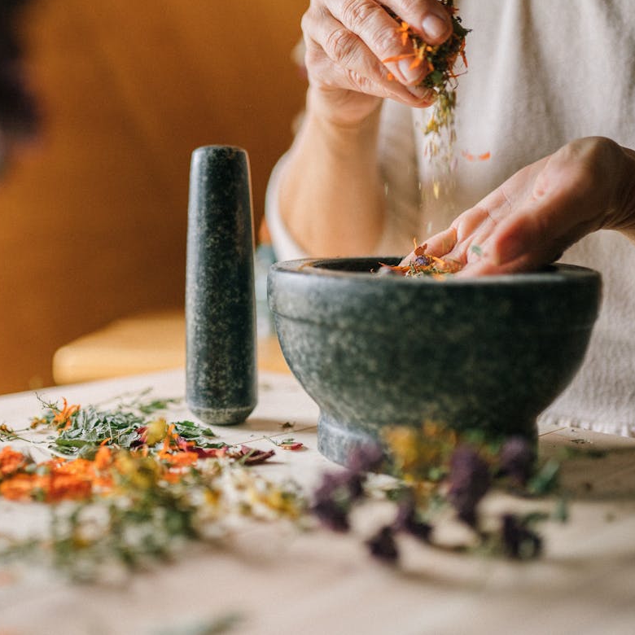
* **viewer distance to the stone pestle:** 53.7 centimetres
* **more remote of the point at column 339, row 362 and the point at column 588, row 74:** the point at column 588, row 74
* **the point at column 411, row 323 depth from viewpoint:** 40.8 centimetres
